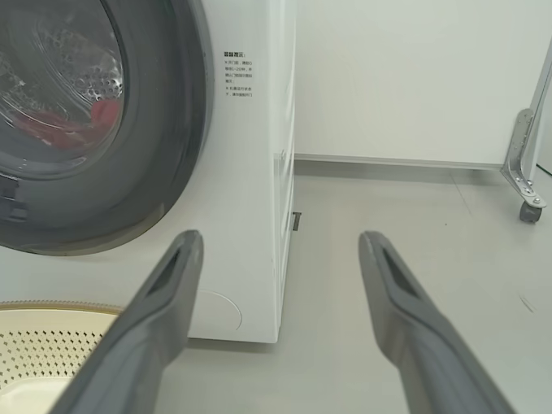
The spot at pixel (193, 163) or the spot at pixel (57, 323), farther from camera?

spot at pixel (57, 323)

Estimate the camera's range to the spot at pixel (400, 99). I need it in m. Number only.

0.988

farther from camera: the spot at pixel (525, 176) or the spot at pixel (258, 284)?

spot at pixel (525, 176)

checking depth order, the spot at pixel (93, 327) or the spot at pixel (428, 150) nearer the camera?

spot at pixel (93, 327)

